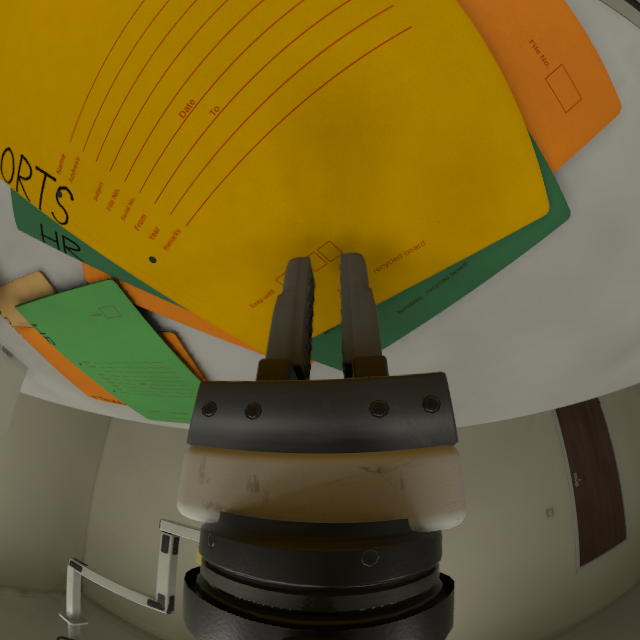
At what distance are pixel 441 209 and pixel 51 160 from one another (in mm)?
235

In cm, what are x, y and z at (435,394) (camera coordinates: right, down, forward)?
(2.9, 1.8, 6.4)

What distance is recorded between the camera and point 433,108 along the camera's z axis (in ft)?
0.307

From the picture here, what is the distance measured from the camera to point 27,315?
0.744 feet

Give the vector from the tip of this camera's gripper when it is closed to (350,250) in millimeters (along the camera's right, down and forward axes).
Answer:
(14, -17, 32)

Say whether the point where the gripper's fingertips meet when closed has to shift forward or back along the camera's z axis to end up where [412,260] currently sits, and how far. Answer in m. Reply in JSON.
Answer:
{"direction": "forward", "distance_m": 0.035}

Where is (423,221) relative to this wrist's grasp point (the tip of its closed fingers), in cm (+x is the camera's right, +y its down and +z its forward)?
(5.3, -3.0, 1.4)

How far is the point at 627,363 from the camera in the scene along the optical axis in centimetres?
31.4

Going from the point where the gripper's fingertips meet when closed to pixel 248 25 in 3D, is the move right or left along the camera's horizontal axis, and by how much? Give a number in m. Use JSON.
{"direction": "left", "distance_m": 0.032}

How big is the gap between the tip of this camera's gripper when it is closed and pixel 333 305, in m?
0.071

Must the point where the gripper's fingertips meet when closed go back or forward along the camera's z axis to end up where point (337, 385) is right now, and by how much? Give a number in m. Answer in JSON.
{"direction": "back", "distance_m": 0.058}

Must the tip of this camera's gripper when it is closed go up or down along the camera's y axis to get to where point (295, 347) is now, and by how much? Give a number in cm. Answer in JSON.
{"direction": "down", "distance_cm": 3.3}

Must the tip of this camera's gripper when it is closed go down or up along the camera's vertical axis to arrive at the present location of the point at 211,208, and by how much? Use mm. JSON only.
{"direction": "up", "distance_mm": 37}

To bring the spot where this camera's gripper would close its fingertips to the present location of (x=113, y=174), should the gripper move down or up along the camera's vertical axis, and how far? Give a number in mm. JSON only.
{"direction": "up", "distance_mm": 58}

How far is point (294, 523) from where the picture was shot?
43 millimetres

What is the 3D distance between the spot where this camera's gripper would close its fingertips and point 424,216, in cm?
6.3

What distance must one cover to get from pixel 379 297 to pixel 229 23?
0.180 m

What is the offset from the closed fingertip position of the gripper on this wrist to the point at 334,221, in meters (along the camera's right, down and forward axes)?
(0.004, -0.029, 0.017)

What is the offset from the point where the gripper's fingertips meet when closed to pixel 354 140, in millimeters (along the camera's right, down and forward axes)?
(12, -57, -18)

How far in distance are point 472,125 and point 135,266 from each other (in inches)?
8.66
